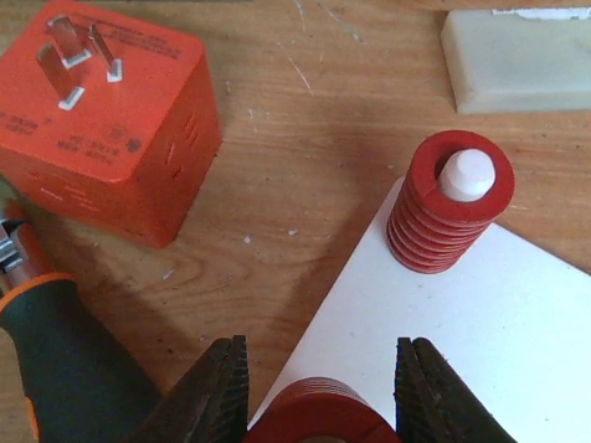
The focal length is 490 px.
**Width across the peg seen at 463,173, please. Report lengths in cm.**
1.3 cm

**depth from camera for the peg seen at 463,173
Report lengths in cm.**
13.0 cm

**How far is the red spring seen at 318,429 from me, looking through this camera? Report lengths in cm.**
7.6 cm

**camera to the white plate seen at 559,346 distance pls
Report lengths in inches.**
6.7 in

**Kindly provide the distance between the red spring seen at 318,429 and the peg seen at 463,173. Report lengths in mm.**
79 mm

